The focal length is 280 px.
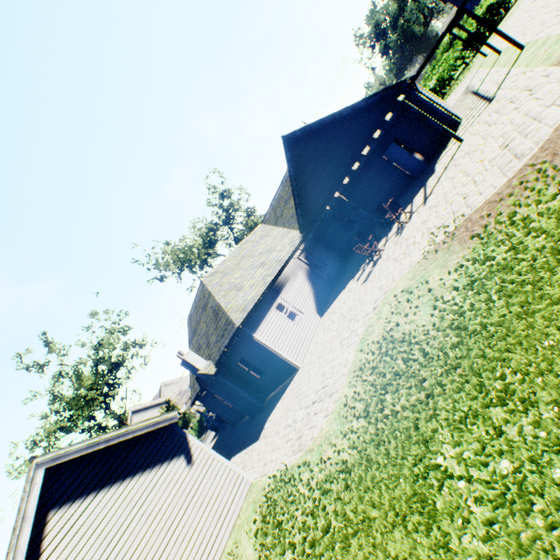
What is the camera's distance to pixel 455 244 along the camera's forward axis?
22.0 feet

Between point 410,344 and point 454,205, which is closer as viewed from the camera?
point 410,344

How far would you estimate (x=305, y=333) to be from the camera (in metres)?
14.5

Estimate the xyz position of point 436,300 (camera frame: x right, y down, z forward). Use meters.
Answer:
(3.29, 0.43, 5.89)

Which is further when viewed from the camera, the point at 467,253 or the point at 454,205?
the point at 454,205

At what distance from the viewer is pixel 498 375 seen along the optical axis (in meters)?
3.49

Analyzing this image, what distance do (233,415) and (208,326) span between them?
656cm

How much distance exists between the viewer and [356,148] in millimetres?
16078

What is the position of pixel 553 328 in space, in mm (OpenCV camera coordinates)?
(3139, 558, 3215)

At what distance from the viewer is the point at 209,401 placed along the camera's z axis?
63.0 ft

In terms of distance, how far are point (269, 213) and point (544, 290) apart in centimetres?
2370

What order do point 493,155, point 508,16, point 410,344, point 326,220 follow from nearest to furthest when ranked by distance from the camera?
point 410,344
point 493,155
point 326,220
point 508,16

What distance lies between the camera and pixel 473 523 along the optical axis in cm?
277

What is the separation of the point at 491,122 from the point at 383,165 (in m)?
6.58

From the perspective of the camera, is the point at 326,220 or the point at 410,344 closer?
the point at 410,344

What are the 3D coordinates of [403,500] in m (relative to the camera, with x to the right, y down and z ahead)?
(1.60, 2.85, 3.61)

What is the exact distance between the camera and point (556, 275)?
356cm

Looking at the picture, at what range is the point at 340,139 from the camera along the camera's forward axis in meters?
16.1

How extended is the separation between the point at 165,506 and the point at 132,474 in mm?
1332

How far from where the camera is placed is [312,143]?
55.2 feet

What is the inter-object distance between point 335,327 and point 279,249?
8821 millimetres

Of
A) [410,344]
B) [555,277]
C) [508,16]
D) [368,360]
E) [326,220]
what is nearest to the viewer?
[555,277]

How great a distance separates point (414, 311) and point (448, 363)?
7.36 feet
